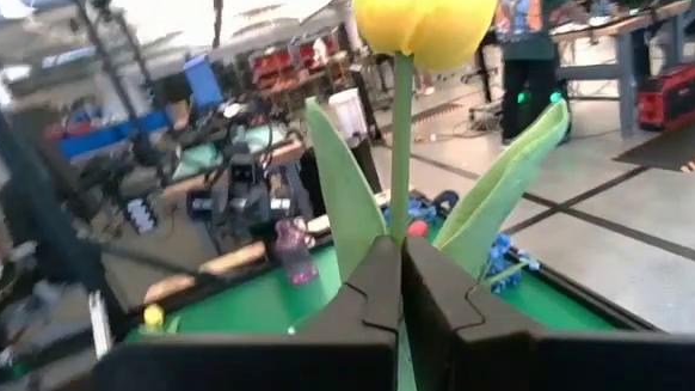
Question: Distance from the yellow tulip at [423, 17] to the spot at pixel [380, 294]?
(A) 1.6 inches (B) 2.6 inches (C) 0.6 inches (D) 1.0 inches
Answer: (B) 2.6 inches

Question: Distance from the spot at pixel [613, 117] to the spot at pixel [414, 269]?
(A) 166.0 inches (B) 249.0 inches (C) 373.5 inches (D) 560.3 inches
Answer: (A) 166.0 inches

Question: Distance from the spot at pixel [290, 163] to the spot at pixel [666, 283]?
(A) 163.5 inches (B) 75.5 inches (C) 354.2 inches (D) 767.6 inches
Answer: (B) 75.5 inches

Question: Distance from the spot at pixel [406, 110] to the spot at pixel [184, 176]?
(A) 46.3 inches (B) 91.2 inches
Answer: (B) 91.2 inches

Question: The yellow tulip at [423, 17] and the spot at pixel [613, 117]: which is further from the camera?
(A) the yellow tulip at [423, 17] (B) the spot at pixel [613, 117]
Answer: (B) the spot at pixel [613, 117]

Question: Find the distance between the spot at pixel [290, 163] and the camera.
(A) 88.2 inches (B) 161.3 inches
Answer: (A) 88.2 inches

Question: What is the depth value of the spot at pixel [414, 269]?
(A) 6.7 inches (B) 3.3 inches (C) 4.7 inches
Answer: (B) 3.3 inches

